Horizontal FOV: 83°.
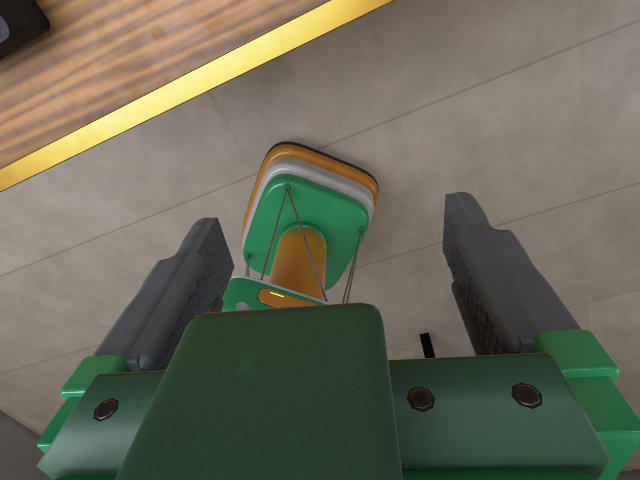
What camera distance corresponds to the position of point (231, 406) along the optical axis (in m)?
0.044

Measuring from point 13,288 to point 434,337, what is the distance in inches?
88.21

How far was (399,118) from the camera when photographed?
131.7 cm

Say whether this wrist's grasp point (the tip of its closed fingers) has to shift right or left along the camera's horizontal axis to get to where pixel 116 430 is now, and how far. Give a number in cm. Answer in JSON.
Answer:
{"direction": "left", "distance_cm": 4.3}

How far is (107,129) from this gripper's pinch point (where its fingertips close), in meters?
0.578

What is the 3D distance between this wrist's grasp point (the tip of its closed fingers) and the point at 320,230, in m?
1.063

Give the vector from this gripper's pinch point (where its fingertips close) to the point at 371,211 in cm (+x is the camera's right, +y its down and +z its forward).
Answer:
(17.8, -9.8, 112.7)

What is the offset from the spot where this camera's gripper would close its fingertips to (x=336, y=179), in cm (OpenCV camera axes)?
(5.2, -20.4, 108.1)

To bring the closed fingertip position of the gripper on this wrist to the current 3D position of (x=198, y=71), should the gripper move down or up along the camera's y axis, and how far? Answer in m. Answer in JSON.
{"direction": "up", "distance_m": 0.244}

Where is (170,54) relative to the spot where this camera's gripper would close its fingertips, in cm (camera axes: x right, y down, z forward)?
(-22.9, -27.5, 38.3)

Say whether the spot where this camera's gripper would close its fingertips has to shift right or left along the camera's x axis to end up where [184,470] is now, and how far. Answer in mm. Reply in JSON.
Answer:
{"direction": "left", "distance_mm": 19}

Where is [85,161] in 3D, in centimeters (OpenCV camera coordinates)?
(-95.5, -32.0, 147.1)

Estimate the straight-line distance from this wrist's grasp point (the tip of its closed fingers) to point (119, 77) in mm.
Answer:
572

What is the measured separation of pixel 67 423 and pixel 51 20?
668 mm

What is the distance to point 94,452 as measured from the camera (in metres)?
0.065

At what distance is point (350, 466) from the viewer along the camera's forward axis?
3.6 centimetres

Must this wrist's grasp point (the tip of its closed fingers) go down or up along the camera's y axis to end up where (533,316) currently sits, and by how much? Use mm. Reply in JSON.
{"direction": "down", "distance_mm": 21}

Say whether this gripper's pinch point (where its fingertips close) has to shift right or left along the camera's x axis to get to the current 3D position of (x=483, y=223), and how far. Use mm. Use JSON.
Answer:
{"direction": "right", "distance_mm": 51}

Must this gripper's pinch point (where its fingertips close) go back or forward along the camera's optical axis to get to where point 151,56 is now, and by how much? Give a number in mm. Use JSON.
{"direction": "forward", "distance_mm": 386}

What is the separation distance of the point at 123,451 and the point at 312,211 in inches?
45.31
